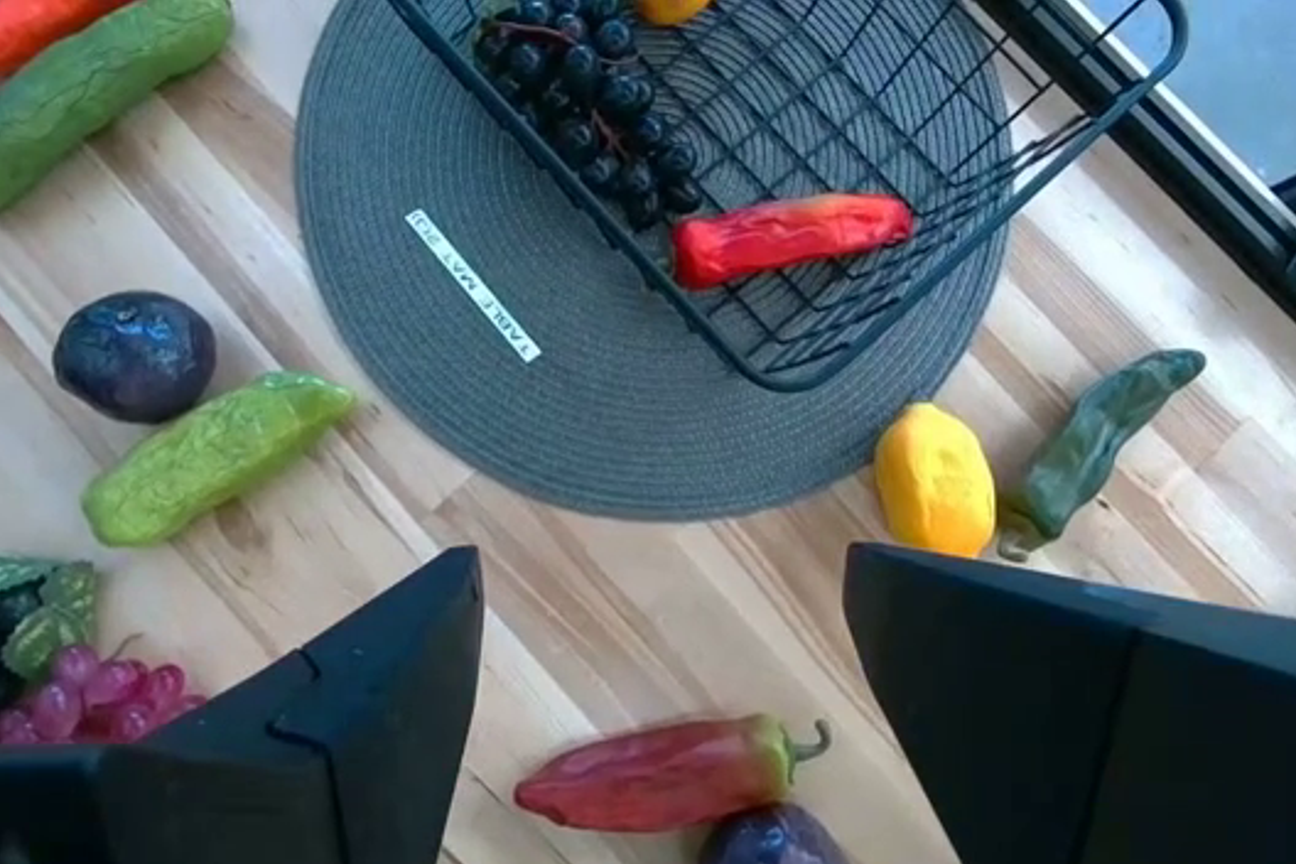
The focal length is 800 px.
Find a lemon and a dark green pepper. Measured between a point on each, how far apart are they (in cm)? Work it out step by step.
Lemon: at (931, 477), depth ~ 35.4 cm
Dark green pepper: at (1110, 438), depth ~ 37.5 cm
Offset in the image plane ~ 9.7 cm
Depth offset = 37.5 - 35.4 = 2.1 cm
Straight-line distance = sqrt(offset in the image plane**2 + depth offset**2) = sqrt(9.7**2 + 2.1**2) = 9.9 cm
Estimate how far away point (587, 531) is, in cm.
39.3
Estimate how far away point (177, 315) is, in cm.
35.9
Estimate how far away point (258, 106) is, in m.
0.411
